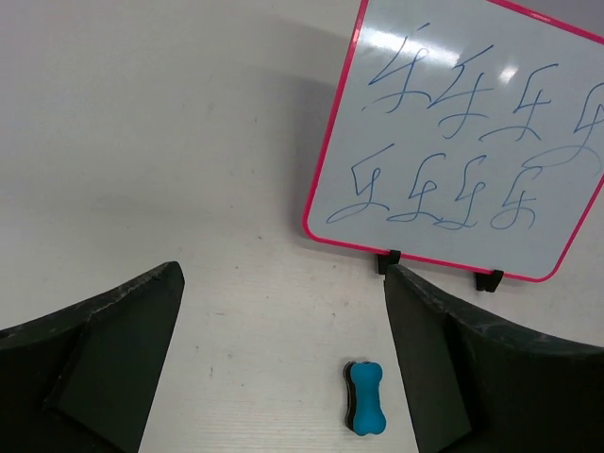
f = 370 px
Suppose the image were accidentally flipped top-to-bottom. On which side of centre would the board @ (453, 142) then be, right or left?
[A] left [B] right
B

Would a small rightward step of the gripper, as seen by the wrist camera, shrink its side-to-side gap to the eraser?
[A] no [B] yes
B

